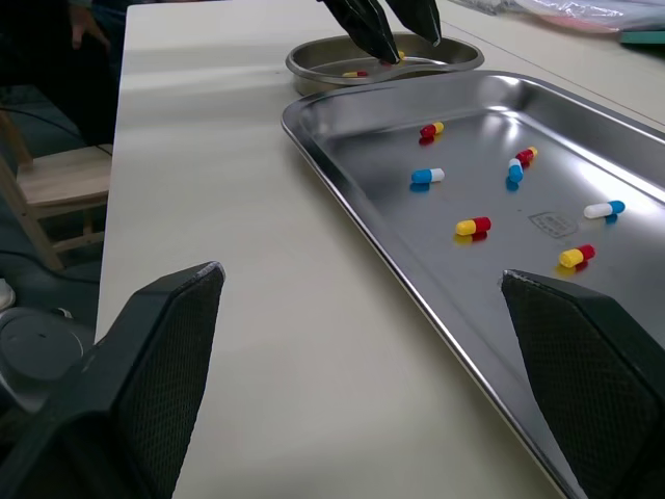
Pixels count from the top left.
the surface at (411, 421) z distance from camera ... 5.6 inches
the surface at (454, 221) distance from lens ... 8.6 inches
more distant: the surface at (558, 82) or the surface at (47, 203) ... the surface at (47, 203)
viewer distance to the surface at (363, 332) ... 6.7 inches
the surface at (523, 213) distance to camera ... 9.0 inches
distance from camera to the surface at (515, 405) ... 4.4 inches
